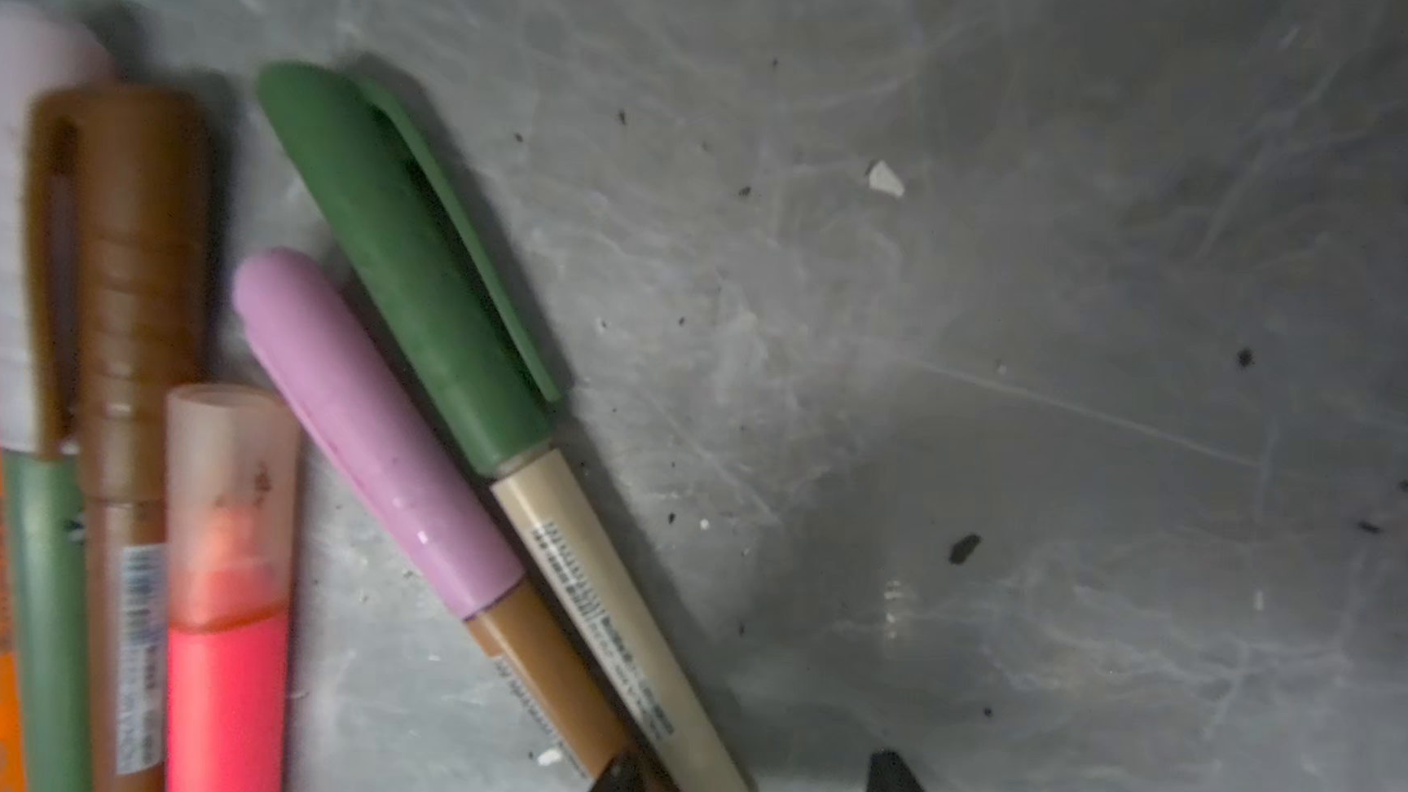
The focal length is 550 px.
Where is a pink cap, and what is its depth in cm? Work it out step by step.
Pixel: (315, 350)
Opposite edges: (329, 459), (410, 403)
Apparent size = √((410 - 329)² + (459 - 403)²) = 98 px
True size ≈ 1.5 cm
Distance = focal length × true size / apparent size = 550 × 1.5 / 98 = 8.4 cm
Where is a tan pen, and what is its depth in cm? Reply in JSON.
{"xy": [120, 140], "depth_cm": 7.5}
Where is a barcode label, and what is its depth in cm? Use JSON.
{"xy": [141, 598], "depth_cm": 9.2}
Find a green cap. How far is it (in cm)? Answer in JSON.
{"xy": [358, 150], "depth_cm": 7.9}
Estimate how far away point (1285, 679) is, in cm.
10.7
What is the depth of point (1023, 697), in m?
0.107
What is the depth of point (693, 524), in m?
0.099
